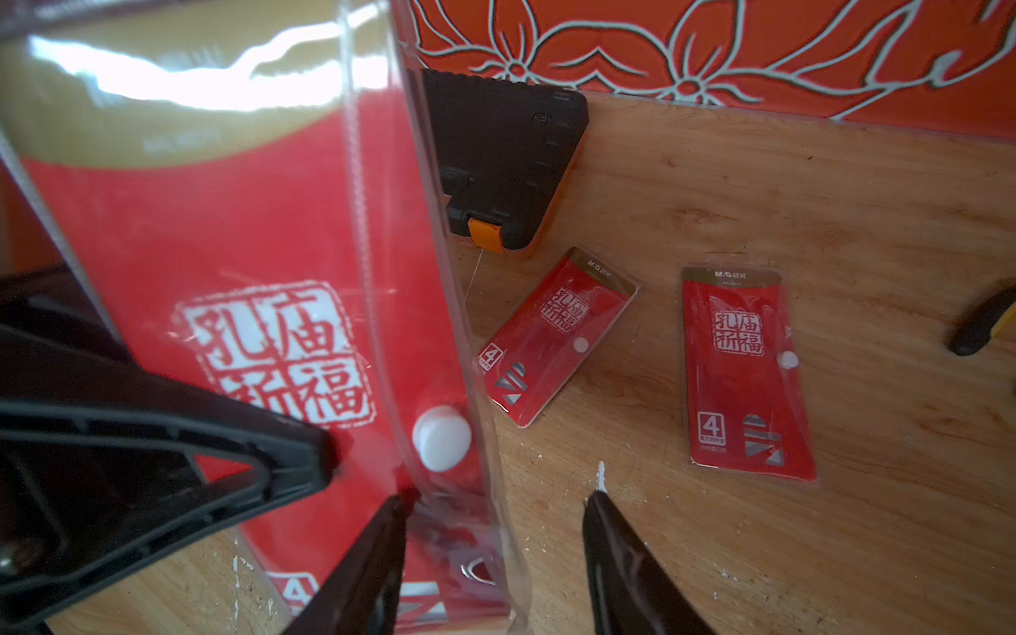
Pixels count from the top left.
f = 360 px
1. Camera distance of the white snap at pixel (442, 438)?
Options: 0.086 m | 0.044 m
0.086 m
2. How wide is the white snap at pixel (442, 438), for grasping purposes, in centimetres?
1.4 cm
